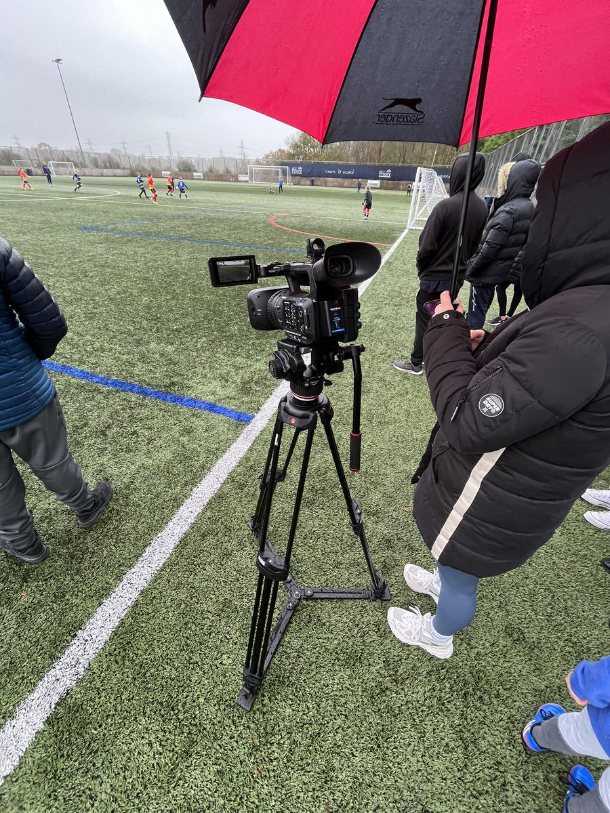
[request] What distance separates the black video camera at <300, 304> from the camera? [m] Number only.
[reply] 1.01
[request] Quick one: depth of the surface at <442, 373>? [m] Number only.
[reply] 1.02
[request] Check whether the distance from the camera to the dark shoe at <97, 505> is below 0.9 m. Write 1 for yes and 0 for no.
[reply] 0
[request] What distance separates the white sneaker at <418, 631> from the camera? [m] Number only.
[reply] 1.44
